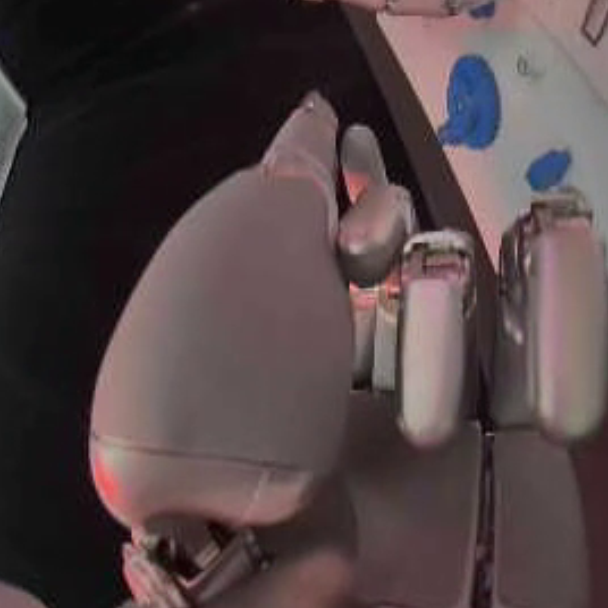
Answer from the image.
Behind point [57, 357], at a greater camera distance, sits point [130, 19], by sixteen centimetres.
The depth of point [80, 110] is one hundred two centimetres.
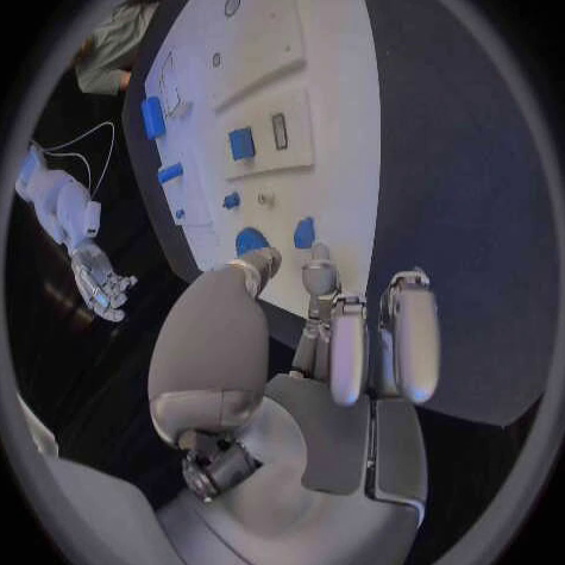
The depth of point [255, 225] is nineteen centimetres.
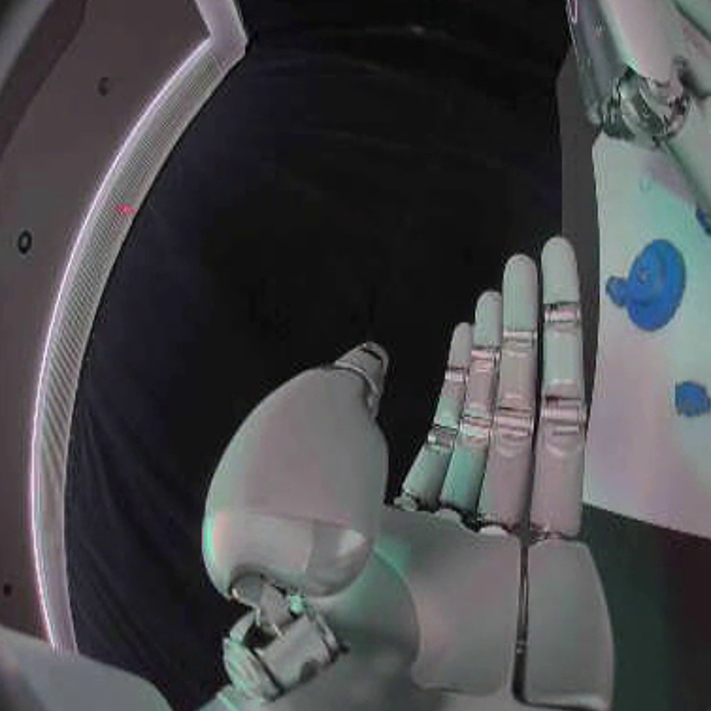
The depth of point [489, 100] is seventy-three centimetres.
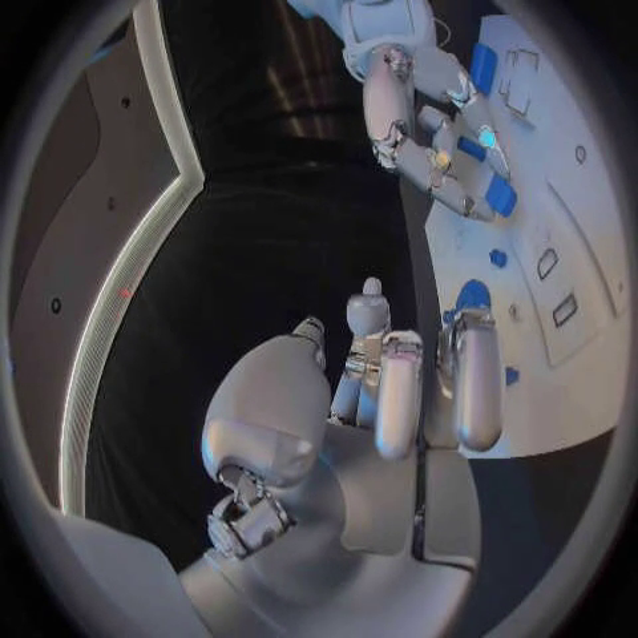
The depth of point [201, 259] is ninety-four centimetres.
